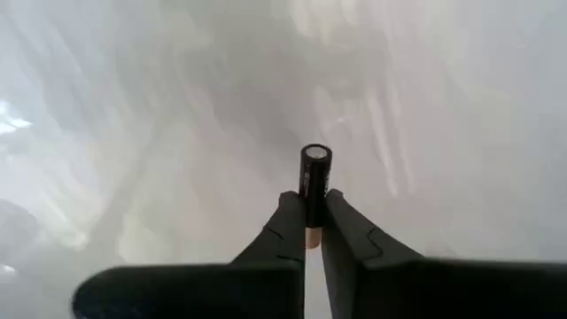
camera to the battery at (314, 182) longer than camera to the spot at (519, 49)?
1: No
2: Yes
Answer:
1
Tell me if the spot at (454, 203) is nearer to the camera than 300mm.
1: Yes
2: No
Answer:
1
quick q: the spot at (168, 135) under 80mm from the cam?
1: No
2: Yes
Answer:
1
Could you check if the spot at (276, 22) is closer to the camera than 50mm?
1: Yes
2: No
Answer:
2
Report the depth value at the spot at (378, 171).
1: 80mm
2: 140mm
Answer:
2
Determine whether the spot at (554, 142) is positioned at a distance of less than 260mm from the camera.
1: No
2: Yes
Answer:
2
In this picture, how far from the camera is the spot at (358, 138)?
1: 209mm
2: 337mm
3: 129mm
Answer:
3
